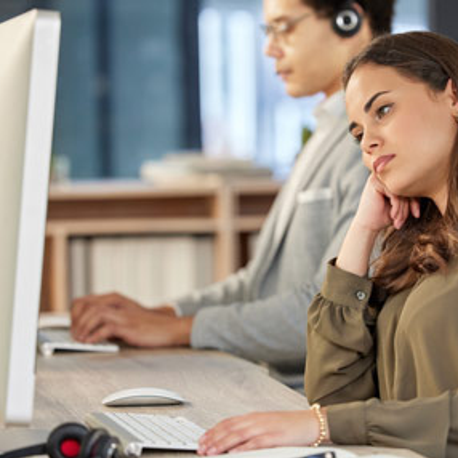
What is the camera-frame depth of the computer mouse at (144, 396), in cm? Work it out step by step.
Edge pixels: (101, 401), (185, 399)
Physical size across the view ≈ 11.7 cm
Apparent size = sqrt((185 - 101)^2 + (401 - 399)^2) = 84 px
Focal length ≈ 1880 px
Distance from the camera = focal length * physical size / apparent size = 1880 * 11.7 / 84 = 261.9 cm
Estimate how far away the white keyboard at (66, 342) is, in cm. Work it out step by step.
Edge pixels: (38, 349), (118, 345)
Physical size across the view ≈ 13.6 cm
Apparent size = sqrt((118 - 38)^2 + (349 - 345)^2) = 80 px
Distance from the camera = focal length * physical size / apparent size = 1880 * 13.6 / 80 = 319.6 cm
